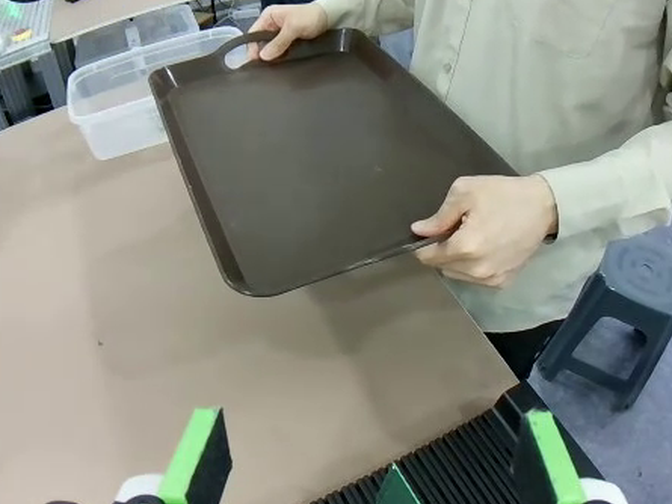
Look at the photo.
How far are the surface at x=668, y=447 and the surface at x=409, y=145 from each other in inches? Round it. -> Close to 52 in.
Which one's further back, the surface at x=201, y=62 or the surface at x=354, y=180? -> The surface at x=201, y=62 is further away.
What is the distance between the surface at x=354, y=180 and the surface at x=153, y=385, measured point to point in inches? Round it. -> It comes to 12 in.
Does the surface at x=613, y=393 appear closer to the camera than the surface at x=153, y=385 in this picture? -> No
